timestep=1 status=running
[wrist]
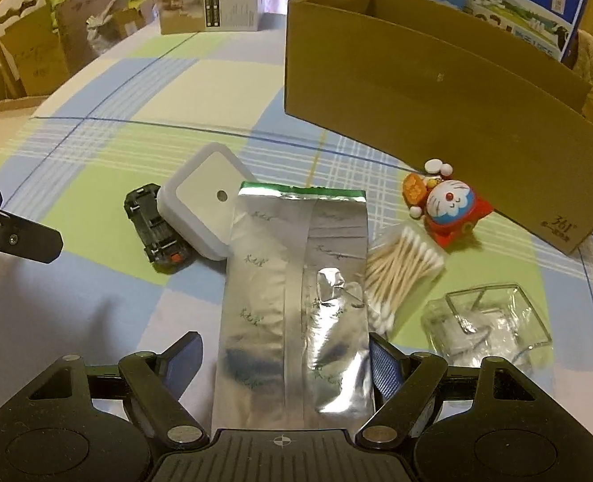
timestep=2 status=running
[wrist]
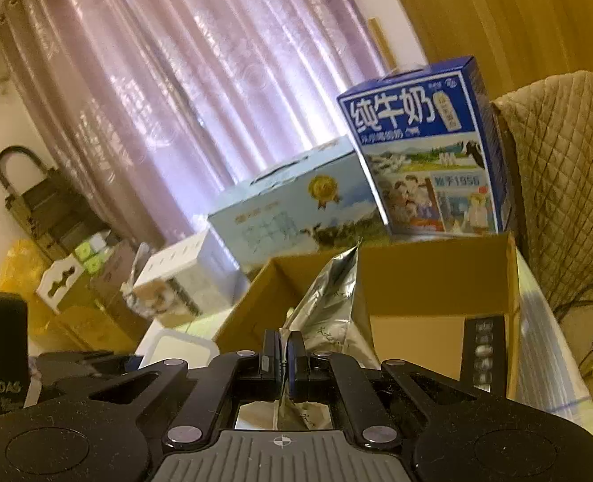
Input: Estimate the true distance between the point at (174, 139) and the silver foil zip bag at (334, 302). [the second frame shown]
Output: 62.3 inches
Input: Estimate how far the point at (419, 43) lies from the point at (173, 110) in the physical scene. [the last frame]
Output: 49.7 inches
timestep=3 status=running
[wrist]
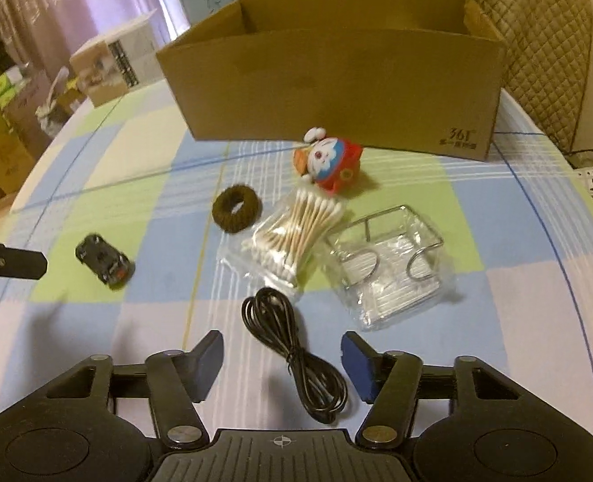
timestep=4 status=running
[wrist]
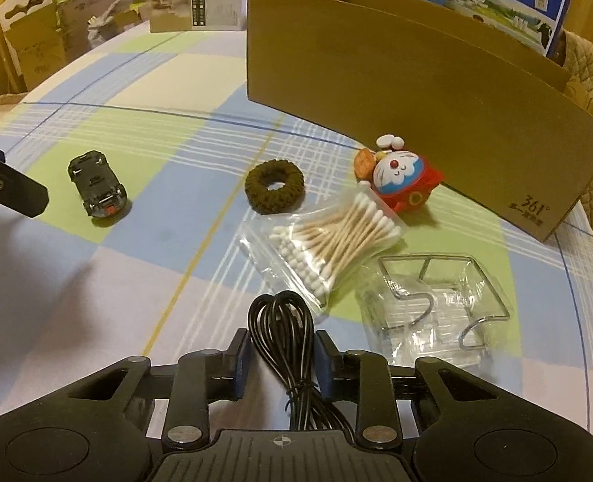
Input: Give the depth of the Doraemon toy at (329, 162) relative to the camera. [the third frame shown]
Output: 10.4 inches
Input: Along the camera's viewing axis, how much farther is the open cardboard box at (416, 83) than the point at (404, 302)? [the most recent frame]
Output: 2.3 inches
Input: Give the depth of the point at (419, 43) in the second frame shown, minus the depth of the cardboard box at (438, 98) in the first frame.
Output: 9.3 inches
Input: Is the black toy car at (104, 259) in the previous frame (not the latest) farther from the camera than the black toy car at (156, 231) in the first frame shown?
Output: yes
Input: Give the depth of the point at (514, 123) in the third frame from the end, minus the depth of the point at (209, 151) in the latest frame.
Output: 6.9 inches
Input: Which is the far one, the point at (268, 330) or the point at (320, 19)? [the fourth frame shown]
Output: the point at (320, 19)
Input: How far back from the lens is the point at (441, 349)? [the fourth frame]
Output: 6.4 inches
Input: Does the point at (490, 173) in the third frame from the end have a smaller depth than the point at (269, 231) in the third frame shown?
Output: no
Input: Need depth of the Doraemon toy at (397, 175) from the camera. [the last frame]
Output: 8.5 inches
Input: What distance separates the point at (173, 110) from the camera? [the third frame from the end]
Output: 55.7 inches
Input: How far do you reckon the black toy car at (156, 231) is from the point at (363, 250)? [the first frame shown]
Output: 5.4 inches
